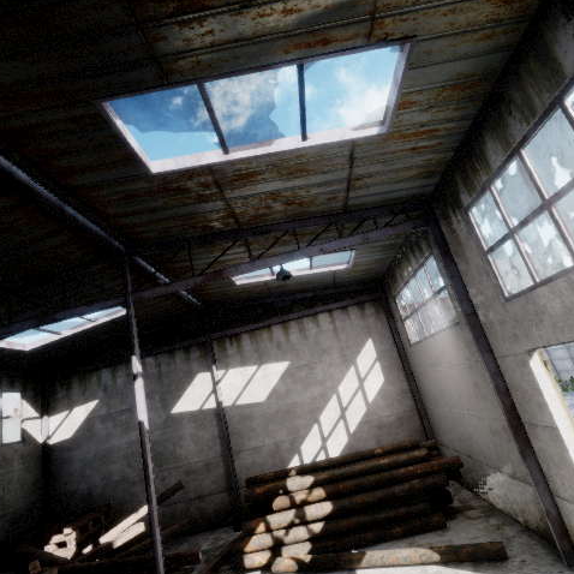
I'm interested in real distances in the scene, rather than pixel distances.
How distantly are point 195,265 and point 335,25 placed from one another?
8.72 meters

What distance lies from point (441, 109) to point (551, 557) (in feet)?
29.2

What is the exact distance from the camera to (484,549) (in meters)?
8.59

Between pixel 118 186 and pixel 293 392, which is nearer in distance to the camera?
pixel 118 186

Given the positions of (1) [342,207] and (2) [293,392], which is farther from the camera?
(2) [293,392]

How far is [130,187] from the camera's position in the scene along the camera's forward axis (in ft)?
24.2

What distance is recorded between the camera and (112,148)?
20.2 feet

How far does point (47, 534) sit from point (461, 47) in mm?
17505

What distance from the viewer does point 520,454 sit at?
8293mm

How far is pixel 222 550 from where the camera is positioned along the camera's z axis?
12.2m

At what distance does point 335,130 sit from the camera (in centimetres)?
687

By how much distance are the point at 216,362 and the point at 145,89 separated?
13.5 meters

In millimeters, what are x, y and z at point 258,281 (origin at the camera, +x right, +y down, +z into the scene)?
(-1100, -235, 14673)

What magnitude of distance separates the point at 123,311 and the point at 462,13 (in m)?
13.9

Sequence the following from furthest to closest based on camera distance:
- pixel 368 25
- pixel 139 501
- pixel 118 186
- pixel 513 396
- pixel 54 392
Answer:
pixel 54 392 → pixel 139 501 → pixel 513 396 → pixel 118 186 → pixel 368 25

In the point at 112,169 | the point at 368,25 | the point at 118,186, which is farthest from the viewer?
the point at 118,186

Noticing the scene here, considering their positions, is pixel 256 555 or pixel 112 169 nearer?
pixel 112 169

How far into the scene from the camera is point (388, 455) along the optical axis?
12168 millimetres

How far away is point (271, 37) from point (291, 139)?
7.62 feet

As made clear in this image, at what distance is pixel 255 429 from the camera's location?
16257 millimetres

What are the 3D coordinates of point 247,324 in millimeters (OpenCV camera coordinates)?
(-1766, 1649, 17193)

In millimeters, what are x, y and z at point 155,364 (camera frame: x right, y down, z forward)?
(-5927, 3443, 17227)

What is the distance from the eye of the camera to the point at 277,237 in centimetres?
1084
